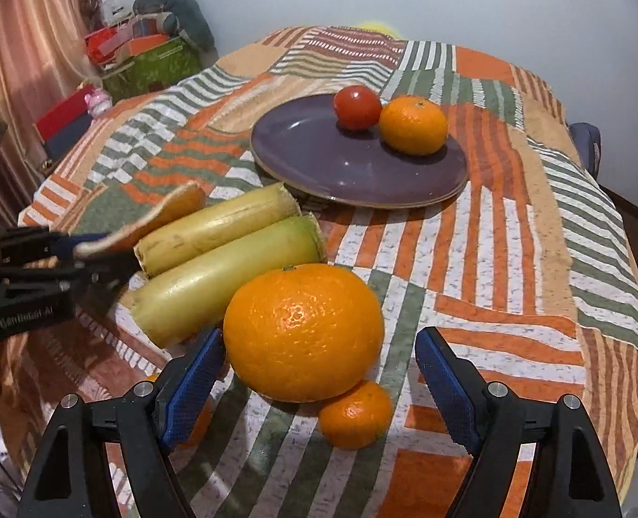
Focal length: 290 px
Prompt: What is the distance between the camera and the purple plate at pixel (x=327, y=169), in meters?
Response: 0.224

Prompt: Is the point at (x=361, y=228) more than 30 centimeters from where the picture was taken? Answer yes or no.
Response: no

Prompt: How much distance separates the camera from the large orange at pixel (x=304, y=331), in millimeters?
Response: 94

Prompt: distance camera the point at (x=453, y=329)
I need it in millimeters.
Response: 146

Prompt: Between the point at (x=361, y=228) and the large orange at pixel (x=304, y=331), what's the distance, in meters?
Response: 0.110

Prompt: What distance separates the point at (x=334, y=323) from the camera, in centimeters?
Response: 9.7

